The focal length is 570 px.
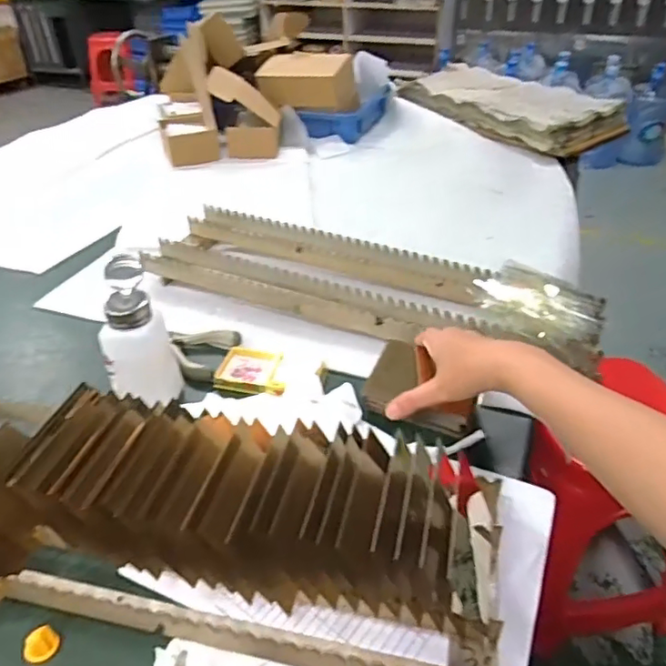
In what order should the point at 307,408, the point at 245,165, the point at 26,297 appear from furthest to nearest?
1. the point at 245,165
2. the point at 26,297
3. the point at 307,408

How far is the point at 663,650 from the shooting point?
104.2cm

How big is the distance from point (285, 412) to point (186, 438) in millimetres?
155

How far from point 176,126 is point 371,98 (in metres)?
0.420

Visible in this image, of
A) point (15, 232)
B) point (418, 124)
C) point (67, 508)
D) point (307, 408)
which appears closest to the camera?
point (67, 508)

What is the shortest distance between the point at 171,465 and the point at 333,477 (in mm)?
112

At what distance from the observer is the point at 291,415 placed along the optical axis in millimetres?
550

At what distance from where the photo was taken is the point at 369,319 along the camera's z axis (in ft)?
2.075

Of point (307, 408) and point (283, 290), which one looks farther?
point (283, 290)

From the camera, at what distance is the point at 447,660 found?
0.374 metres

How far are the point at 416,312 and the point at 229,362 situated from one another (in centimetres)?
21.7

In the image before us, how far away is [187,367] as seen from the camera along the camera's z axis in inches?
23.94

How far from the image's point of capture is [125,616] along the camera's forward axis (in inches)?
14.73

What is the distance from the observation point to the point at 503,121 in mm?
1096

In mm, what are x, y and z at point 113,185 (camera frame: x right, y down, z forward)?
(-395, -266, 1020)

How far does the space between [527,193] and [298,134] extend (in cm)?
48.1

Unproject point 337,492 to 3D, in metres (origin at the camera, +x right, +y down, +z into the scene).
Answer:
(0.003, 0.103, 0.365)

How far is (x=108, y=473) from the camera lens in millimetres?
387

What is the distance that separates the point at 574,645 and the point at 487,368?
870 mm

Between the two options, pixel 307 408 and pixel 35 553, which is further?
pixel 307 408

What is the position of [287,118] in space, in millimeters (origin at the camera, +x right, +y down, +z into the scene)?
(-94, -440, 1165)

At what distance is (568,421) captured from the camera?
39.4 cm

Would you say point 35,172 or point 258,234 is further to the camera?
point 35,172
